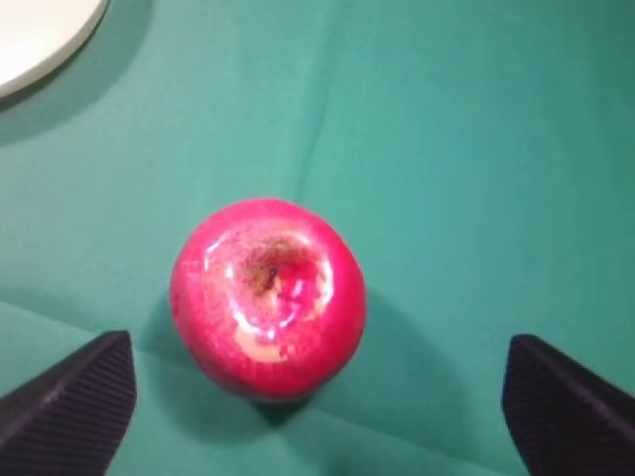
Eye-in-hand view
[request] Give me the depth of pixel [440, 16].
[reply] About 13.6 inches.
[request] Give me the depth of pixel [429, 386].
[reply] About 10.1 inches.
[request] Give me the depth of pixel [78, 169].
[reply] About 11.3 inches.
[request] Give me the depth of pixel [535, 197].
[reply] About 11.8 inches.
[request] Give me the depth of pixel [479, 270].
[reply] About 11.1 inches.
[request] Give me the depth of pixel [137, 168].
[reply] About 11.4 inches.
